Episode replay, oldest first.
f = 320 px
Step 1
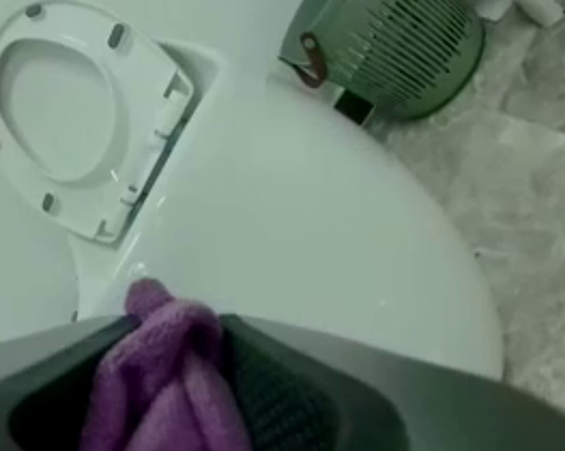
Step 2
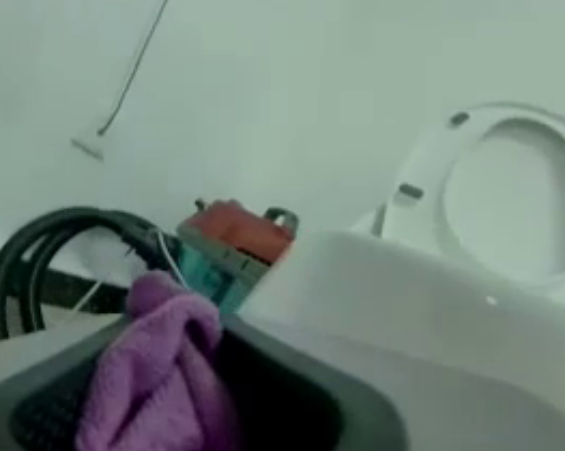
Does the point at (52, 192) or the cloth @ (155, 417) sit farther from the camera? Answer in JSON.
{"value": "point at (52, 192)"}
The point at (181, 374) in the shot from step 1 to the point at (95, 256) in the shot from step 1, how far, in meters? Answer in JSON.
{"value_m": 0.49}
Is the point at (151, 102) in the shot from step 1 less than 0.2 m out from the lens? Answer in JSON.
{"value": false}
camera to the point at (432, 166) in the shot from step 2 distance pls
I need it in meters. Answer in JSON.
{"value_m": 0.54}
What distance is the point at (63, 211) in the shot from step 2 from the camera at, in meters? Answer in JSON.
{"value_m": 0.52}
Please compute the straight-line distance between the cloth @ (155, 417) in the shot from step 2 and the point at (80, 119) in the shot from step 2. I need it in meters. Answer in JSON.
{"value_m": 0.61}
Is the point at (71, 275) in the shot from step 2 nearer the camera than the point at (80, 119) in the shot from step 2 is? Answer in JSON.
{"value": false}
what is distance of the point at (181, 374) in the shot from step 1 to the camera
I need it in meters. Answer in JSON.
{"value_m": 0.10}
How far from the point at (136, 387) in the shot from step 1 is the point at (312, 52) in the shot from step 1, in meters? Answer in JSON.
{"value_m": 0.56}
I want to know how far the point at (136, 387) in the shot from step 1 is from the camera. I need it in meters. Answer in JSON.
{"value_m": 0.09}
